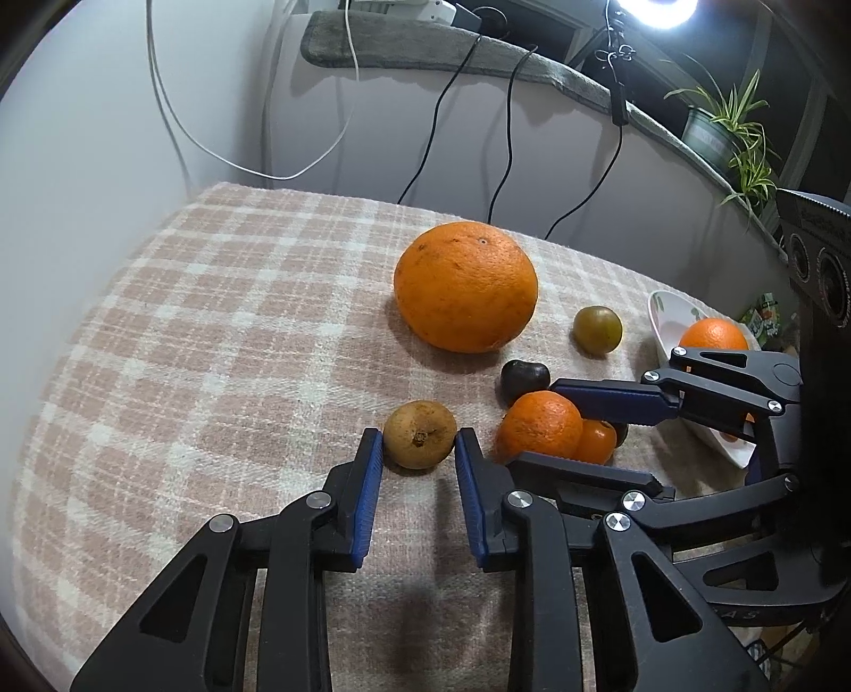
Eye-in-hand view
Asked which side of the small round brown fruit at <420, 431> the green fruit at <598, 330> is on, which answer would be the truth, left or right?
right
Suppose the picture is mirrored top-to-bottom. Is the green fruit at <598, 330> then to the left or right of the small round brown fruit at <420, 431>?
right
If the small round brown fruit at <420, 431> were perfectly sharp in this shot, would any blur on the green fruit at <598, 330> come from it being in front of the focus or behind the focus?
behind the focus
